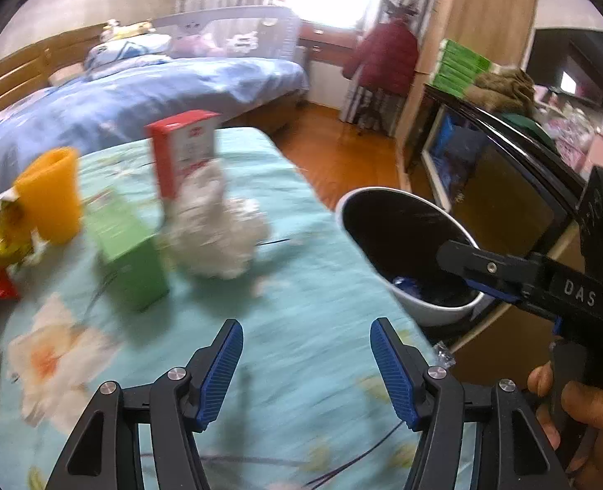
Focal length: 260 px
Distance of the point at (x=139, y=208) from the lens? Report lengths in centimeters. 21.0 cm.
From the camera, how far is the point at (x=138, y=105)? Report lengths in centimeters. 46.1 cm.
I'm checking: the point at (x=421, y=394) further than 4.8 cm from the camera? Yes.
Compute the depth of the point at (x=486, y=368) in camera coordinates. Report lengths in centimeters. 38.9 cm.
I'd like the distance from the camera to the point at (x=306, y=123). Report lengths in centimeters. 191.2 cm.
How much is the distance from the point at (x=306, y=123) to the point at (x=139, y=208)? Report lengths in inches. 77.1 in.
